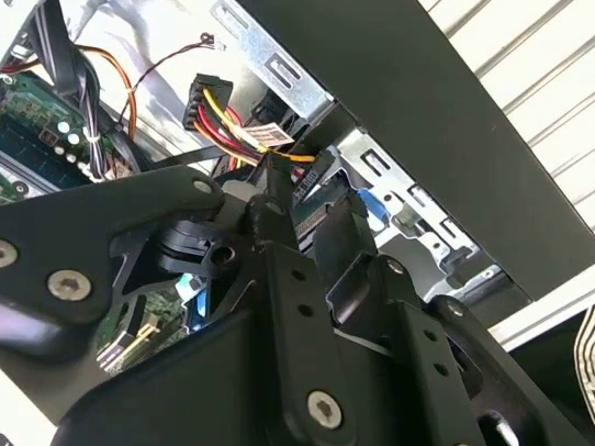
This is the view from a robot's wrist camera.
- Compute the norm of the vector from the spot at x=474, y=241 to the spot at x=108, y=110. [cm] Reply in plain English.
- Measured in 3D, the distance from the spot at x=474, y=241 to the spot at x=108, y=110 is 26.0 centimetres.
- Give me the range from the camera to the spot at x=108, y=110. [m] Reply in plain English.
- The spot at x=108, y=110 lies at roughly 0.306 metres from the camera.
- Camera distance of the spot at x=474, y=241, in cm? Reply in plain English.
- The spot at x=474, y=241 sits 17.7 centimetres from the camera.
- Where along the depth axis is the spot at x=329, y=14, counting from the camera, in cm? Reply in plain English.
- Looking through the camera, the spot at x=329, y=14 is about 12.6 centimetres away.
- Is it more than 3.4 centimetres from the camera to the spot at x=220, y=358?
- Yes.
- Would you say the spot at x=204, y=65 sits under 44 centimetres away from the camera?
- Yes.
